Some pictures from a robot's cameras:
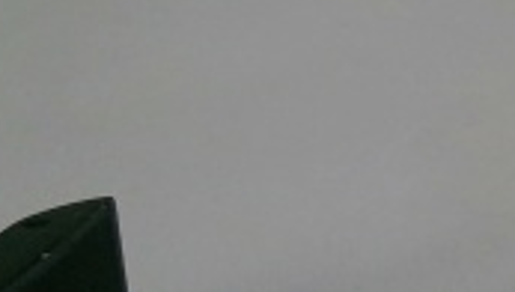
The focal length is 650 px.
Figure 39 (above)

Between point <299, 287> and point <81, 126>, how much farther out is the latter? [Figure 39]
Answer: 4.4 centimeters.
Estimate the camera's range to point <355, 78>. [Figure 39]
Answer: 28.6 centimeters.
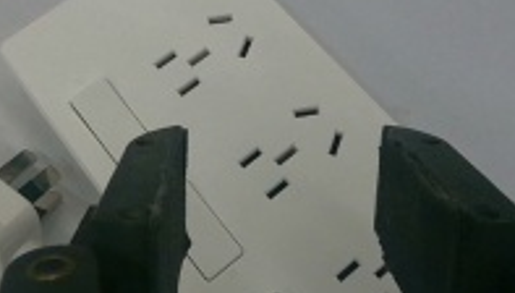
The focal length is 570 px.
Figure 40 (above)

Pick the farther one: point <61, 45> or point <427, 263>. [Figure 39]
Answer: Point <61, 45>.
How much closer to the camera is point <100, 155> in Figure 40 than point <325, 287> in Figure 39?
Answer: 4.5 centimeters.
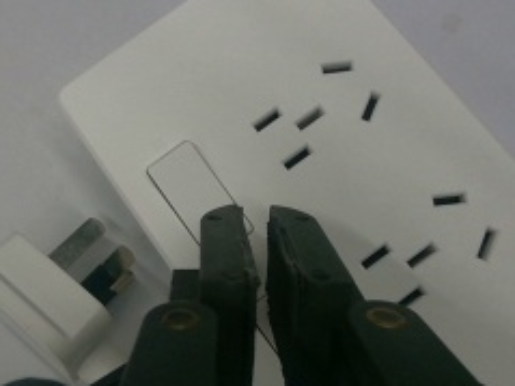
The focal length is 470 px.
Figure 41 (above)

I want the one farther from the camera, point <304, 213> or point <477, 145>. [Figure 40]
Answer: Point <477, 145>.
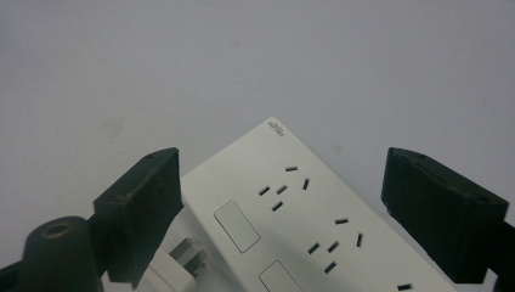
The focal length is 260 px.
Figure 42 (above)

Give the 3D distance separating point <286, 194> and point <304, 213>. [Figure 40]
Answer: 0.8 centimeters.
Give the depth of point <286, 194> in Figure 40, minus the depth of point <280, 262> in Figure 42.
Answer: 2.8 centimeters.
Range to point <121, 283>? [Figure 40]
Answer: 7.8 centimeters.
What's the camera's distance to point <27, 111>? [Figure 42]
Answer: 23.9 centimeters.
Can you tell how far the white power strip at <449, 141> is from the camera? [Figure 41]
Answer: 12.3 centimeters.
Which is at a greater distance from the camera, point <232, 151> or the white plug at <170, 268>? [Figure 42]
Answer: Point <232, 151>.
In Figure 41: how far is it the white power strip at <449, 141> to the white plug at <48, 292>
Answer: 10.5 centimeters.
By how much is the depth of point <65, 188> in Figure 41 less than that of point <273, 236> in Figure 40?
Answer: 2.3 centimeters.
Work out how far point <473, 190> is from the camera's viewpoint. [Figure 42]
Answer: 6.9 centimeters.
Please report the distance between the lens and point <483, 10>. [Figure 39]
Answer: 32.0 centimeters.
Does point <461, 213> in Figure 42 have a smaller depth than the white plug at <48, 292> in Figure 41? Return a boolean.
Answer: True
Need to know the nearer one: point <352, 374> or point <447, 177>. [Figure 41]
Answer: Point <352, 374>.
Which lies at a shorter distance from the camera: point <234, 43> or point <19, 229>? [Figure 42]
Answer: Point <19, 229>.
